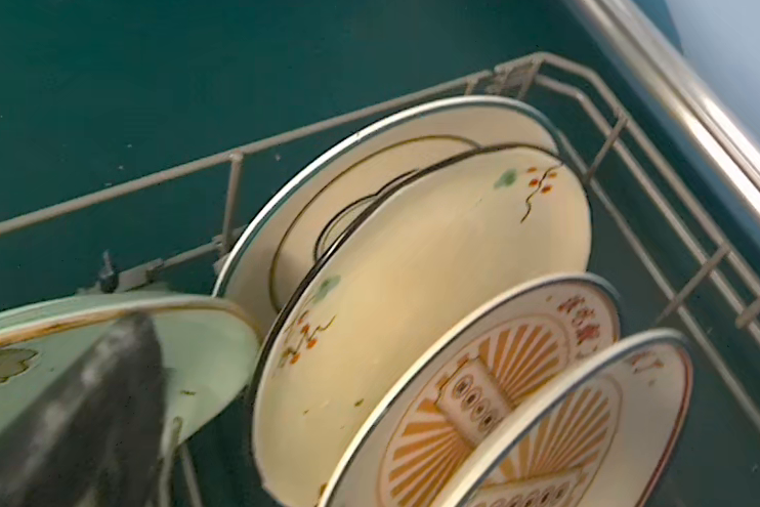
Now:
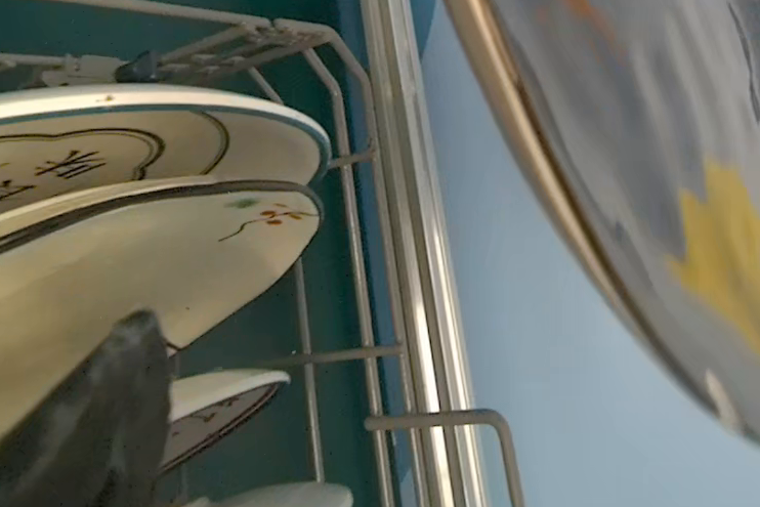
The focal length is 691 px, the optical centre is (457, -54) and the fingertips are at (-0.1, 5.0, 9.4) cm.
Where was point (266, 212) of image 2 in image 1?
[531, 181]
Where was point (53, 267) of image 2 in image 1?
[408, 264]
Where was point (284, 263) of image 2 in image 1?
[581, 223]
